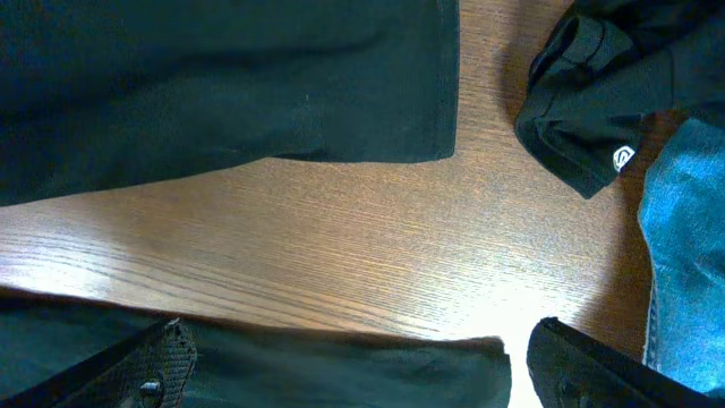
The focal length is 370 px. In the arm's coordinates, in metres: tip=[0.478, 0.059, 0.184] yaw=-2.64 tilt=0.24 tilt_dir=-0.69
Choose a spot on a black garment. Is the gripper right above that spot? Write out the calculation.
Black garment: at (162, 90)
Spot straight below the gripper: (383, 198)
Error right in the picture ≈ -0.160 m
Error up in the picture ≈ 0.079 m
Picture right, in the arm's axes = (cos(yaw), sin(yaw)) = (cos(-2.64), sin(-2.64)) = (-0.877, -0.481)
Picture up, in the arm's axes = (-sin(yaw), cos(yaw)) = (0.481, -0.877)
Move = error right · picture right + error up · picture up = -0.160 · (-0.877, -0.481) + 0.079 · (0.481, -0.877) = (0.178, 0.008) m
New position = tip + move = (0.478, 0.059) + (0.178, 0.008) = (0.656, 0.067) m
Length of the move = √(0.178² + 0.008²) = 0.178 m
Lined up (within 0.02 m)? 0.178 ≥ 0.02, so no
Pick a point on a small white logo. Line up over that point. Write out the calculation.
Small white logo: at (625, 152)
Spot straight below the gripper: (383, 198)
Error right in the picture ≈ 0.162 m
Error up in the picture ≈ 0.038 m
Picture right, in the arm's axes = (cos(yaw), sin(yaw)) = (cos(-2.64), sin(-2.64)) = (-0.877, -0.481)
Picture up, in the arm's axes = (-sin(yaw), cos(yaw)) = (0.481, -0.877)
Move = error right · picture right + error up · picture up = 0.162 · (-0.877, -0.481) + 0.038 · (0.481, -0.877) = (-0.124, -0.111) m
New position = tip + move = (0.478, 0.059) + (-0.124, -0.111) = (0.354, -0.052) m
Length of the move = √((-0.124)² + (-0.111)²) = 0.166 m
Lined up before moving (within 0.02 m)? 0.166 ≥ 0.02, so no
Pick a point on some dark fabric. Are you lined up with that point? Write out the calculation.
Dark fabric: at (265, 367)
Spot straight below the gripper: (383, 198)
Error right in the picture ≈ -0.098 m
Error up in the picture ≈ -0.152 m
Picture right, in the arm's axes = (cos(yaw), sin(yaw)) = (cos(-2.64), sin(-2.64)) = (-0.877, -0.481)
Picture up, in the arm's axes = (-sin(yaw), cos(yaw)) = (0.481, -0.877)
Move = error right · picture right + error up · picture up = -0.098 · (-0.877, -0.481) + (-0.152) · (0.481, -0.877) = (0.013, 0.180) m
New position = tip + move = (0.478, 0.059) + (0.013, 0.180) = (0.491, 0.239) m
Length of the move = √(0.013² + 0.180²) = 0.180 m
Lined up (within 0.02 m)? 0.180 ≥ 0.02, so no
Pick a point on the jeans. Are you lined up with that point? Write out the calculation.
Jeans: at (683, 203)
Spot straight below the gripper: (383, 198)
Error right in the picture ≈ 0.188 m
Error up in the picture ≈ 0.009 m
Picture right, in the arm's axes = (cos(yaw), sin(yaw)) = (cos(-2.64), sin(-2.64)) = (-0.877, -0.481)
Picture up, in the arm's axes = (-sin(yaw), cos(yaw)) = (0.481, -0.877)
Move = error right · picture right + error up · picture up = 0.188 · (-0.877, -0.481) + 0.009 · (0.481, -0.877) = (-0.161, -0.098) m
New position = tip + move = (0.478, 0.059) + (-0.161, -0.098) = (0.317, -0.039) m
Length of the move = √((-0.161)² + (-0.098)²) = 0.188 m
Lined up (within 0.02 m)? 0.188 ≥ 0.02, so no
